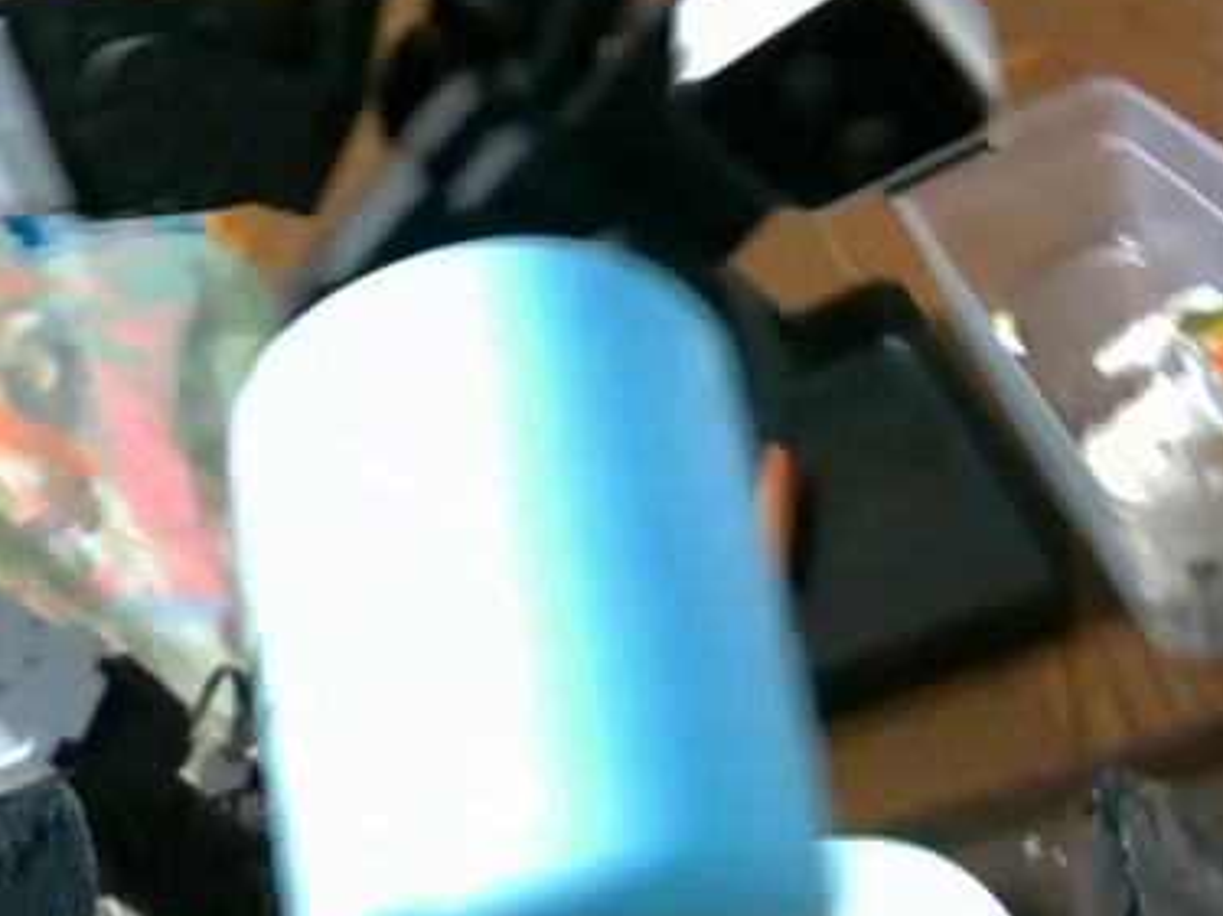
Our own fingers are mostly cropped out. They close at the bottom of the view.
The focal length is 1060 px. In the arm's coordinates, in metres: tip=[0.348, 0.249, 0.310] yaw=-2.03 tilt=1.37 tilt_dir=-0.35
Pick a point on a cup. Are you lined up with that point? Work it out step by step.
Cup: pixel (543, 653)
Spot straight below the gripper: (593, 910)
Offset right in the picture ≈ 0.001 m
Offset up in the picture ≈ 0.022 m
Picture right, in the arm's axes = (cos(yaw), sin(yaw)) = (cos(-2.03), sin(-2.03)) = (-0.443, -0.896)
Picture up, in the arm's axes = (-sin(yaw), cos(yaw)) = (0.896, -0.443)
Move = offset right * picture right + offset up * picture up = 0.001 * (-0.443, -0.896) + 0.022 * (0.896, -0.443) = (0.019, -0.011) m
Target = tip + move = (0.348, 0.249) + (0.019, -0.011) = (0.367, 0.238) m
Length of the move = sqrt(0.019^2 + (-0.011)^2) = 0.022 m
Lined up (within 0.02 m)? 0.022 >= 0.02, so no
